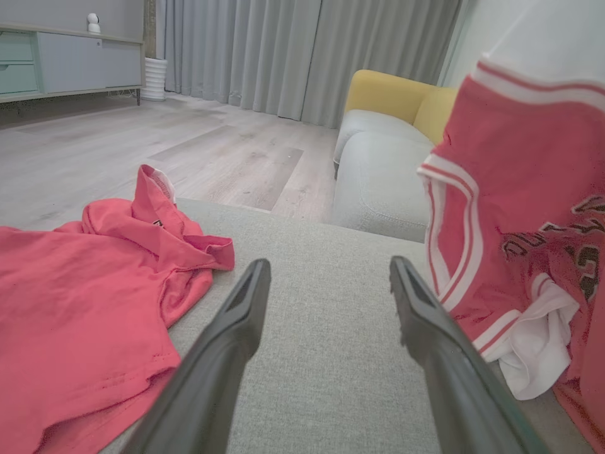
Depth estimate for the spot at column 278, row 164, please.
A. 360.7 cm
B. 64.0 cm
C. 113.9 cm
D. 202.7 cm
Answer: D. 202.7 cm
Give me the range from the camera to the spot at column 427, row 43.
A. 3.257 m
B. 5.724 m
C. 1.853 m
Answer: A. 3.257 m
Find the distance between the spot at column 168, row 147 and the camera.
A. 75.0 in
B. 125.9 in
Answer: A. 75.0 in
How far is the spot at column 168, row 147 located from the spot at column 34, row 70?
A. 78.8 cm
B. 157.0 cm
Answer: A. 78.8 cm
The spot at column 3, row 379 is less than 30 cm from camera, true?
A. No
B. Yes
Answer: B. Yes
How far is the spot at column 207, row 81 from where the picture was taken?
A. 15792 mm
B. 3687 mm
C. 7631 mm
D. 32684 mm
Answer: B. 3687 mm
